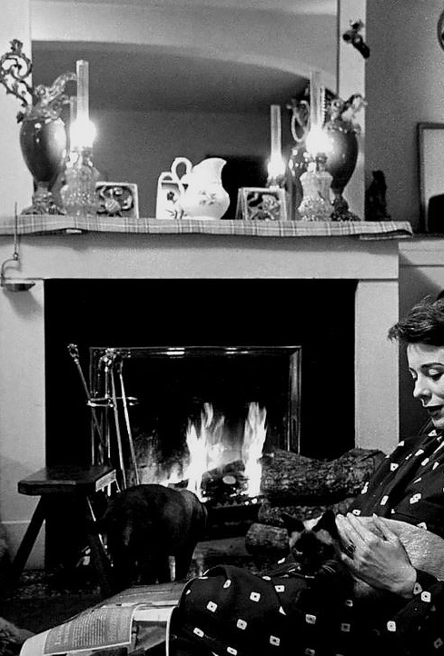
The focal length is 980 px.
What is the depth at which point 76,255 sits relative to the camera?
11.7 feet

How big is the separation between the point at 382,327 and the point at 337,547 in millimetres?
2254

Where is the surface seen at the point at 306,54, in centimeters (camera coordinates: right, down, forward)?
(34, -110, 394)

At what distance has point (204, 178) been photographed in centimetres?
374

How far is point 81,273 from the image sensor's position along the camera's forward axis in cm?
357

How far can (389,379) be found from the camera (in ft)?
12.7

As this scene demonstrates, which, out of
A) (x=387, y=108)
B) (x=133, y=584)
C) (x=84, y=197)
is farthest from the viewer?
(x=387, y=108)

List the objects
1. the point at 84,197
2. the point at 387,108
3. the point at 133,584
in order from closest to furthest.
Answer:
1. the point at 133,584
2. the point at 84,197
3. the point at 387,108

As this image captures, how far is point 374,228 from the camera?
3740 millimetres

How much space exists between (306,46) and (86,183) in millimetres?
1092

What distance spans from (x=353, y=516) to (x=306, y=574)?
0.47 ft

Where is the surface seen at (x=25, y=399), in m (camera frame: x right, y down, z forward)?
(-0.71, 0.26, 3.56)

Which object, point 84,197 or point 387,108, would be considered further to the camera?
point 387,108

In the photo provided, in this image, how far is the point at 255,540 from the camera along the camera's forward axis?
11.5 feet

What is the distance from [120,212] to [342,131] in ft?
3.03

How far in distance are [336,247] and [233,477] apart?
0.99 meters

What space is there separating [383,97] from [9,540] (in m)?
2.53

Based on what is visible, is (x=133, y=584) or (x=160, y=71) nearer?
(x=133, y=584)

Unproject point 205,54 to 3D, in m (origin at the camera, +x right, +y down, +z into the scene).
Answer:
(-0.06, -1.09, 3.87)

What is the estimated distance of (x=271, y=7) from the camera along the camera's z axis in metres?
3.92

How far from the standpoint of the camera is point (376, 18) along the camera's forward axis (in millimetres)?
4435

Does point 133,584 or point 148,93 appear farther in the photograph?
point 148,93

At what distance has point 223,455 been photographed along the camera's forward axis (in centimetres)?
394
